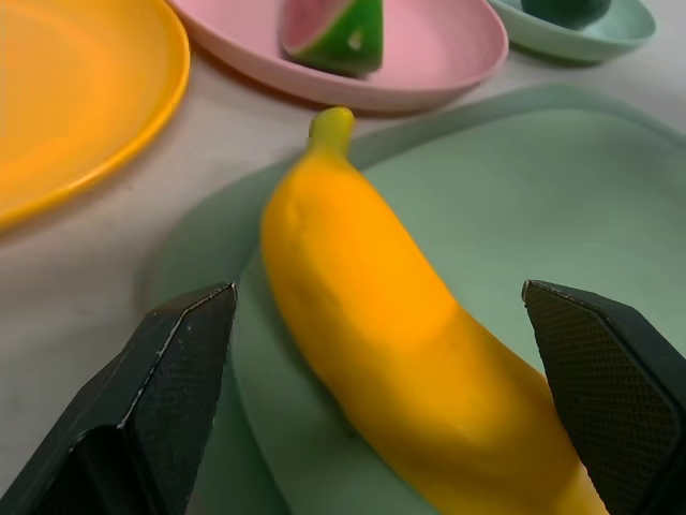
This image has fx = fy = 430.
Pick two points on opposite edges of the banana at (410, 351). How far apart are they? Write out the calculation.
Physical size ≈ 3.9 cm
Endpoints: (339, 403), (466, 311)
Size in the image = √((466 - 339)² + (403 - 311)²) = 157 px
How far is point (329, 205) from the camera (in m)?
0.10
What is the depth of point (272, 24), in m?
0.22
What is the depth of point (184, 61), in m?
0.17
